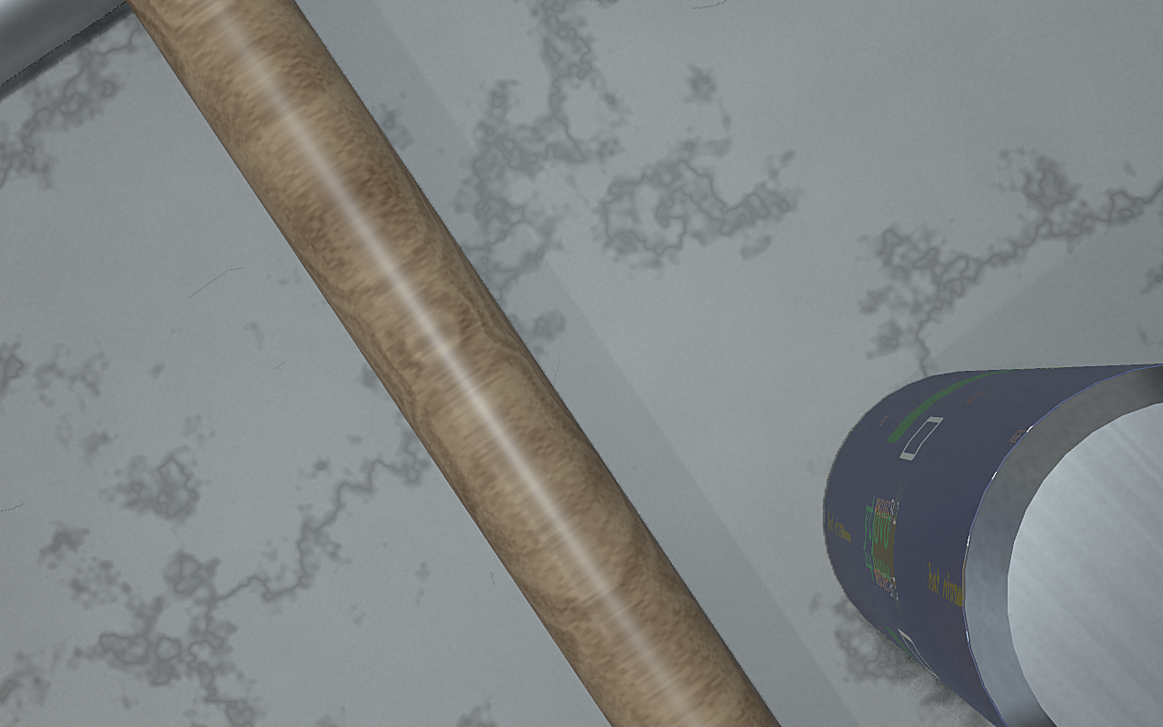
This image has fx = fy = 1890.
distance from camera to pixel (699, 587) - 13.7 inches.
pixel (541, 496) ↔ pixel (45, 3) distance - 4.8 inches.
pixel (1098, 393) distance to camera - 8.6 inches.
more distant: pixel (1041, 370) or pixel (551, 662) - Pixel (551, 662).
